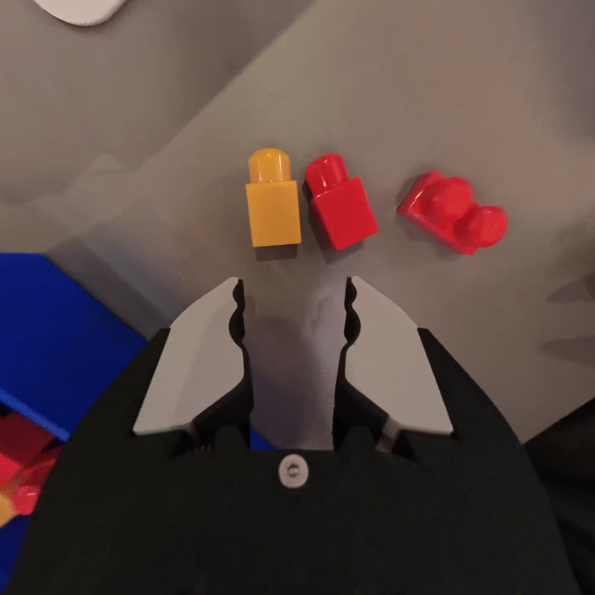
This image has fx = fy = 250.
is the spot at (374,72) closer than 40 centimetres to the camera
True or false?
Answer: true
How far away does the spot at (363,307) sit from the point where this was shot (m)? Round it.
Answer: About 0.10 metres.
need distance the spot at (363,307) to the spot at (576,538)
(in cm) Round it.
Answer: 40 centimetres or so.
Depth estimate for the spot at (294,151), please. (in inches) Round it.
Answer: Close to 7 inches.
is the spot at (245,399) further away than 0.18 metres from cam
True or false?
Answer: false
